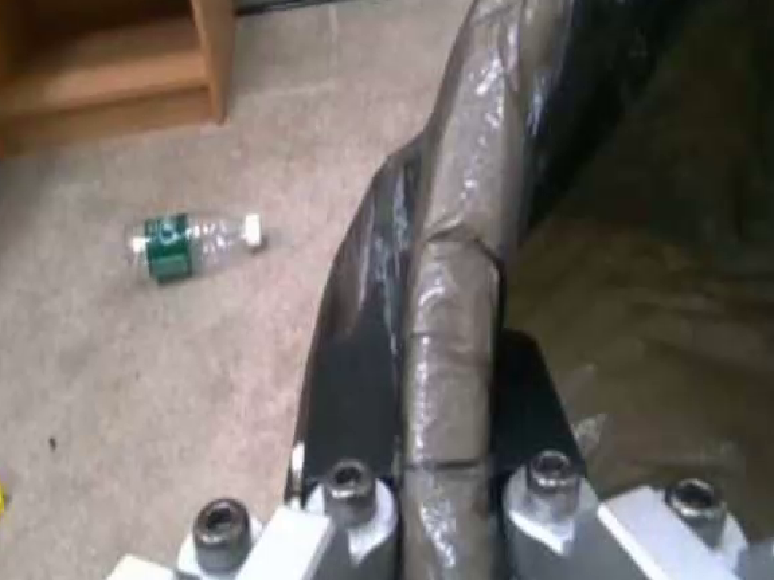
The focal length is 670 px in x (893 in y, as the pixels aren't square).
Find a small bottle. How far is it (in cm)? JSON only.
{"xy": [172, 246], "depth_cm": 84.3}
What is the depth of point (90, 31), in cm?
120.0
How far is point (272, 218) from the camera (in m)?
0.93
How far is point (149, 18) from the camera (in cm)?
121.0
